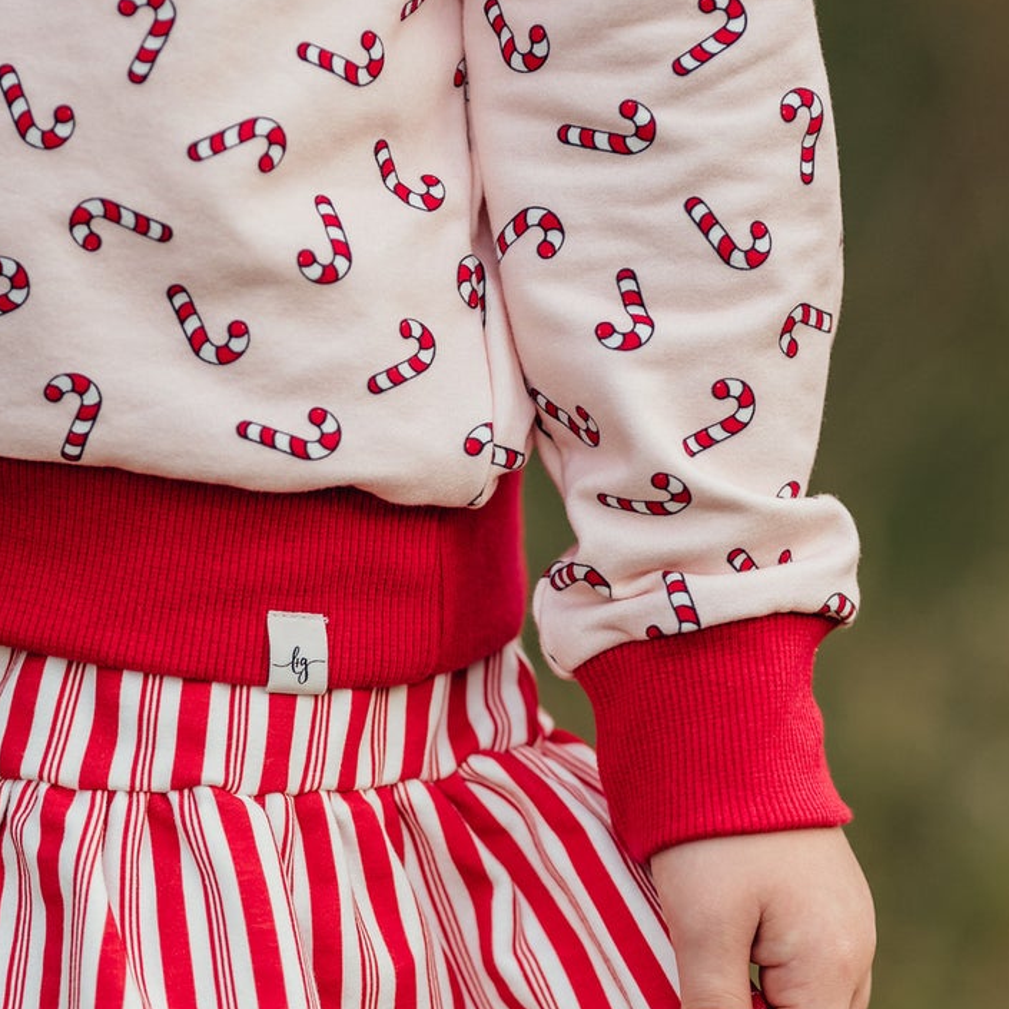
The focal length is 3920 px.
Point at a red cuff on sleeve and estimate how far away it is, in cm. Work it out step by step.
Pixel: (714, 732)
Endpoints: (600, 759), (817, 707)
Size in the image = √((817 − 600)² + (759 − 707)²) = 223 px
Actual size ≈ 5.5 cm
Depth = focal length × actual size ÷ size in the image = 3920 × 5.5 ÷ 223 = 96.7 cm
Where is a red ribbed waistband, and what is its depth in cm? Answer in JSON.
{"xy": [70, 540], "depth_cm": 97.7}
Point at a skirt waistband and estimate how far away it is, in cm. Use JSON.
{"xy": [13, 693], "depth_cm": 98.6}
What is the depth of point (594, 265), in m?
0.97
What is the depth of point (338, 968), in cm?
97.9
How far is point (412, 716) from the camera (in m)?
1.02
